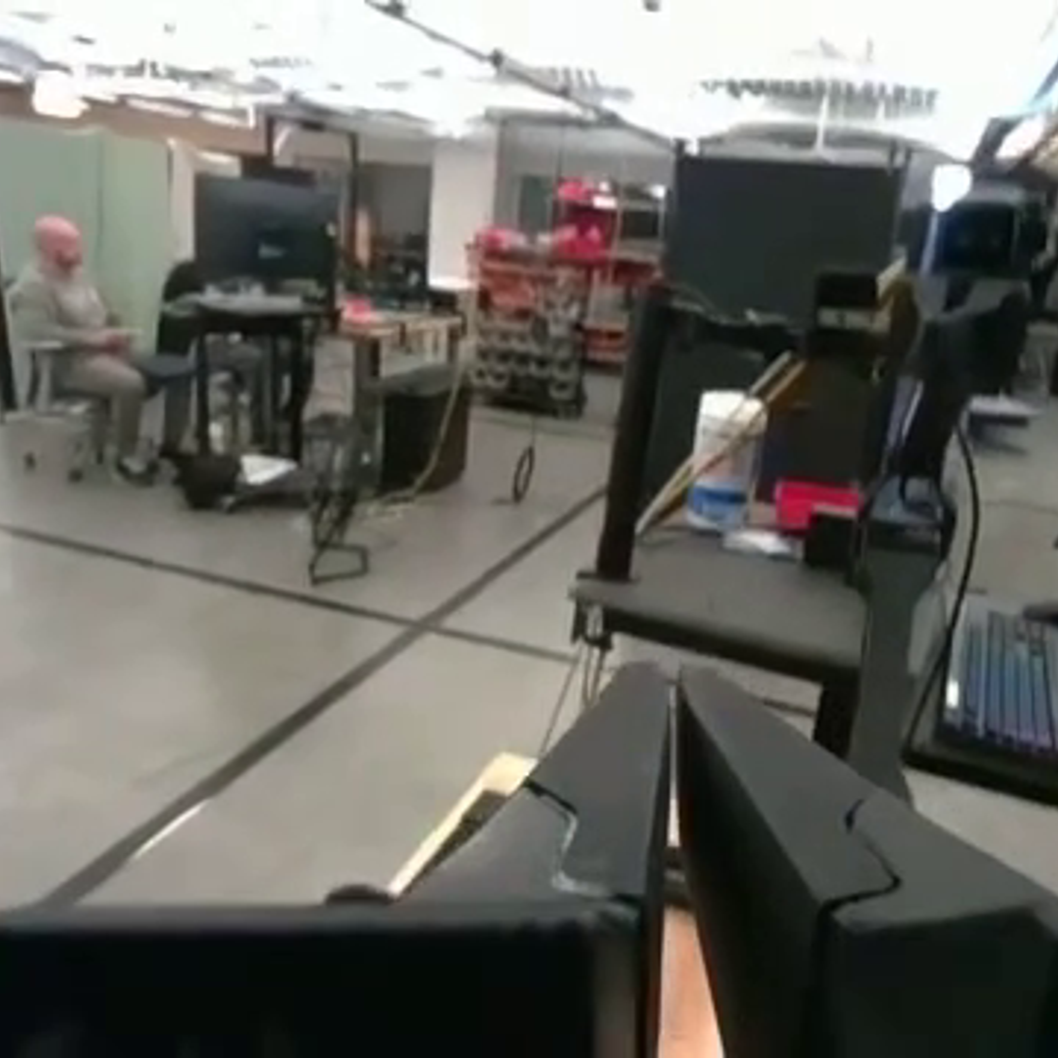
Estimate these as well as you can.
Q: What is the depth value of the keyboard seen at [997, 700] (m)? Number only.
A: 1.152
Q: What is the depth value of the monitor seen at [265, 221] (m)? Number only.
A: 3.913
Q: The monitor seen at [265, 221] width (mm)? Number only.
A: 563
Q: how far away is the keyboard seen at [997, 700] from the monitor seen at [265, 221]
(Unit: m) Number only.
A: 3.630
